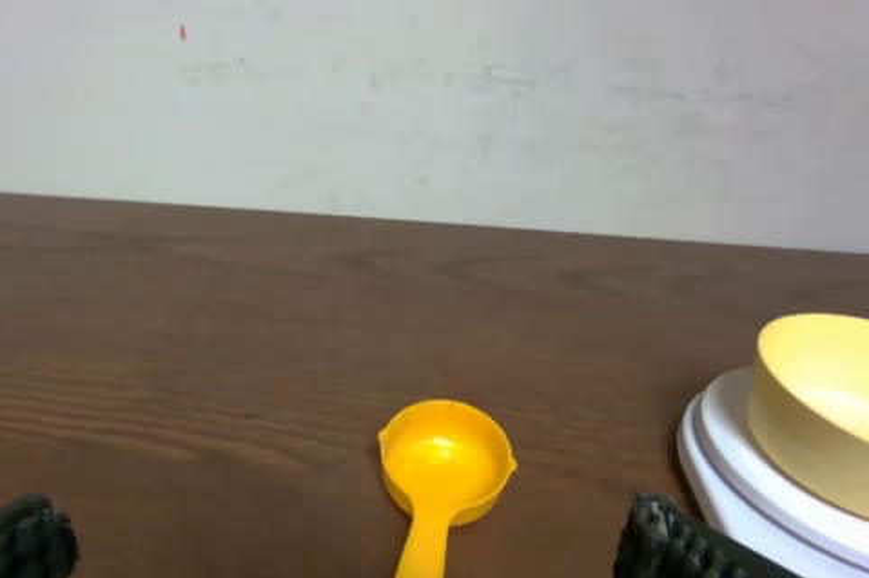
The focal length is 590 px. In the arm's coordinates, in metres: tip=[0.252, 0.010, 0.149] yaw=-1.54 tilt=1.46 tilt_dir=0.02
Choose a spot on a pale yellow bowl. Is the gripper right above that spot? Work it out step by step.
Pale yellow bowl: at (837, 388)
Spot straight below the gripper: below the picture
Gap right in the picture: about 0.269 m
Gap up in the picture: about 0.186 m
Picture right, in the arm's axes = (cos(yaw), sin(yaw)) = (cos(-1.54), sin(-1.54)) = (0.031, -1.000)
Picture up, in the arm's axes = (-sin(yaw), cos(yaw)) = (1.000, 0.031)
Move = gap right * picture right + gap up * picture up = 0.269 * (0.031, -1.000) + 0.186 * (1.000, 0.031) = (0.194, -0.263) m
Target = tip + move = (0.252, 0.010) + (0.194, -0.263) = (0.446, -0.253) m
Distance to move = sqrt(0.194^2 + (-0.263)^2) = 0.327 m
Lined up (within 0.02 m)? 0.327 >= 0.02, so no
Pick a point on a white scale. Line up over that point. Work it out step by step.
White scale: at (860, 558)
Spot straight below the gripper: below the picture
Gap right in the picture: about 0.226 m
Gap up in the picture: about 0.095 m
Picture right, in the arm's axes = (cos(yaw), sin(yaw)) = (cos(-1.54), sin(-1.54)) = (0.031, -1.000)
Picture up, in the arm's axes = (-sin(yaw), cos(yaw)) = (1.000, 0.031)
Move = gap right * picture right + gap up * picture up = 0.226 * (0.031, -1.000) + 0.095 * (1.000, 0.031) = (0.102, -0.223) m
Target = tip + move = (0.252, 0.010) + (0.102, -0.223) = (0.354, -0.213) m
Distance to move = sqrt(0.102^2 + (-0.223)^2) = 0.245 m
Already lined up (within 0.02 m)? 0.245 >= 0.02, so no
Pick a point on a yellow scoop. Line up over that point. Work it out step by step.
Yellow scoop: at (449, 464)
Spot straight below the gripper: below the picture
Gap right in the picture: about 0.060 m
Gap up in the picture: about 0.162 m
Picture right, in the arm's axes = (cos(yaw), sin(yaw)) = (cos(-1.54), sin(-1.54)) = (0.031, -1.000)
Picture up, in the arm's axes = (-sin(yaw), cos(yaw)) = (1.000, 0.031)
Move = gap right * picture right + gap up * picture up = 0.060 * (0.031, -1.000) + 0.162 * (1.000, 0.031) = (0.164, -0.055) m
Target = tip + move = (0.252, 0.010) + (0.164, -0.055) = (0.416, -0.045) m
Distance to move = sqrt(0.164^2 + (-0.055)^2) = 0.173 m
Already lined up (within 0.02 m)? 0.173 >= 0.02, so no
